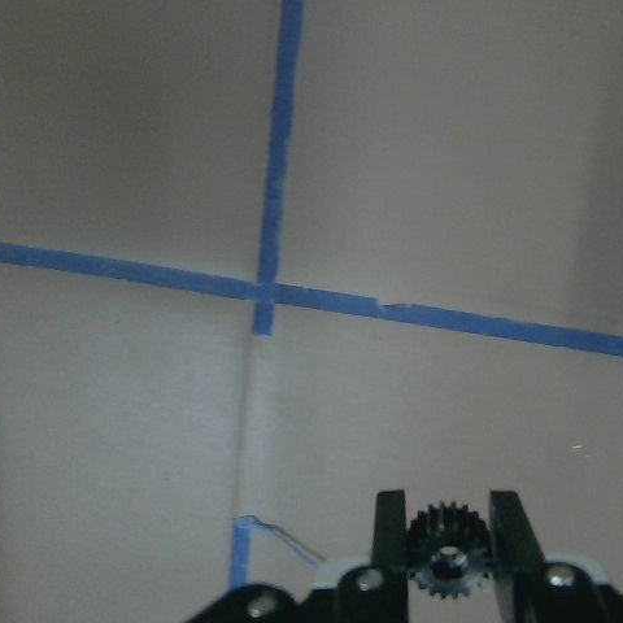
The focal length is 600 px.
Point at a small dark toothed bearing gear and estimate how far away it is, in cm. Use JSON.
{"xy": [447, 535], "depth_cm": 13.4}
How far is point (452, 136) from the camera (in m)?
0.276
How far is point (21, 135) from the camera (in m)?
0.287
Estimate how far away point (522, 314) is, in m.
0.293
